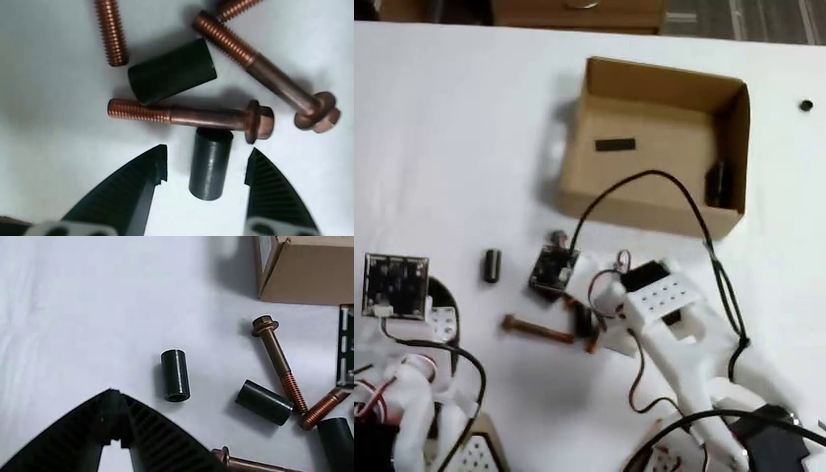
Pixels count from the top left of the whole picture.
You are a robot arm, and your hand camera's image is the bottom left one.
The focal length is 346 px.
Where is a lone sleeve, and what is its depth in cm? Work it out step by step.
Pixel: (175, 375)
Edge pixels: (172, 349), (178, 401)
Span in pixels = sqrt((178 - 172)**2 + (401 - 349)**2) = 52 px
True span ~ 3.9 cm
Distance from the camera = focal length * true span / span in pixels = 346 * 3.9 / 52 = 25.9 cm
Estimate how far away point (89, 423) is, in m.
0.116
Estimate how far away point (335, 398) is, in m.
0.234
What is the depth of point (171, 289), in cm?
30.5
